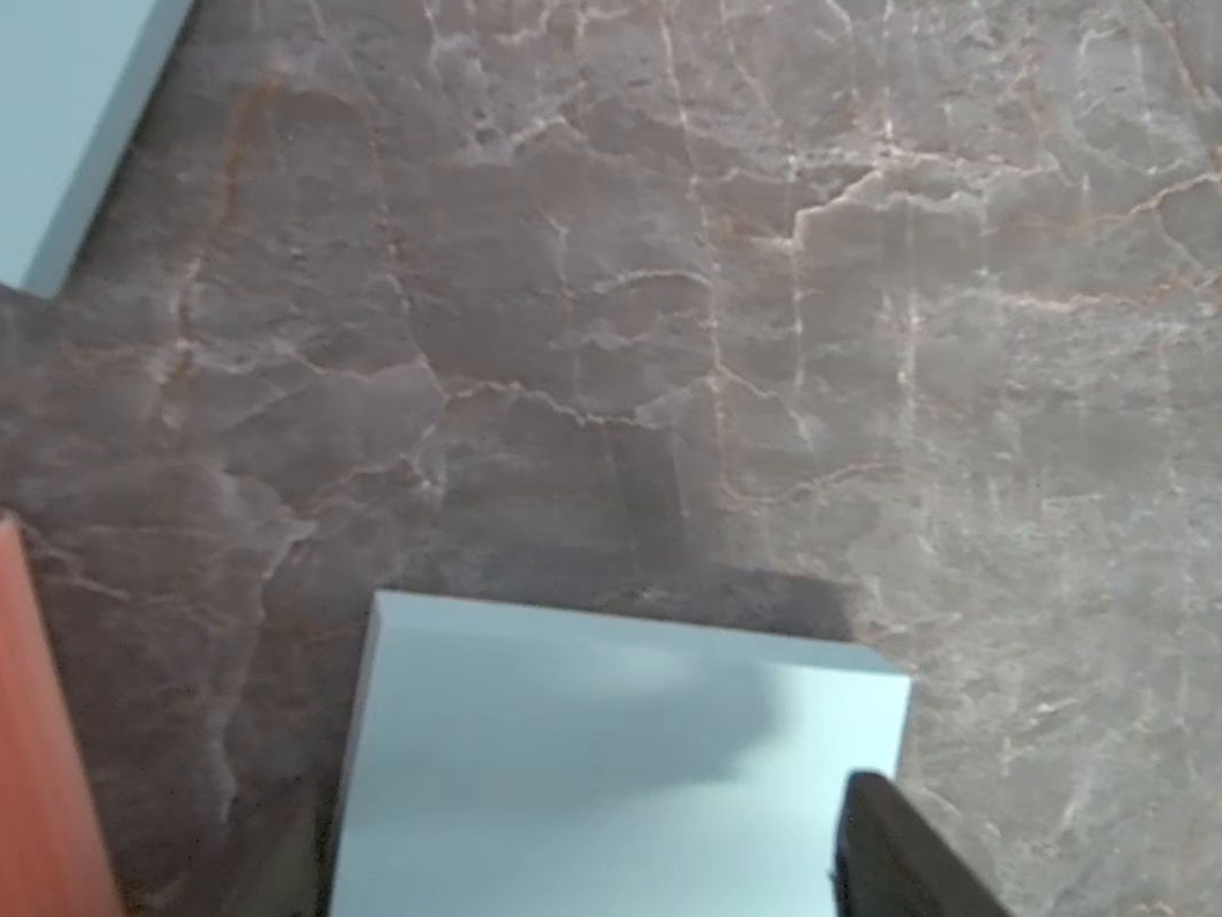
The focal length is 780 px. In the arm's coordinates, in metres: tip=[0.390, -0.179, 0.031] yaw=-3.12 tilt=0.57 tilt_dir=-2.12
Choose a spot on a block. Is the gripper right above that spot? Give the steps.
Block: at (594, 771)
Going straight down, the gripper lands at: (557, 811)
Gap right in the image ≈ 0.004 m
Gap up in the image ≈ 0.004 m
Image right, in the arm's axes = (cos(yaw), sin(yaw)) = (cos(-3.12), sin(-3.12)) = (-1.000, -0.022)
Image up, in the arm's axes = (-sin(yaw), cos(yaw)) = (0.022, -1.000)
Move = gap right · image right + gap up · image up = 0.004 · (-1.000, -0.022) + 0.004 · (0.022, -1.000) = (-0.004, -0.004) m
Target = tip + move = (0.390, -0.179) + (-0.004, -0.004) = (0.386, -0.183) m
Length of the move = √((-0.004)² + (-0.004)²) = 0.006 m
Lined up (within 0.02 m)? 0.006 < 0.02, so yes
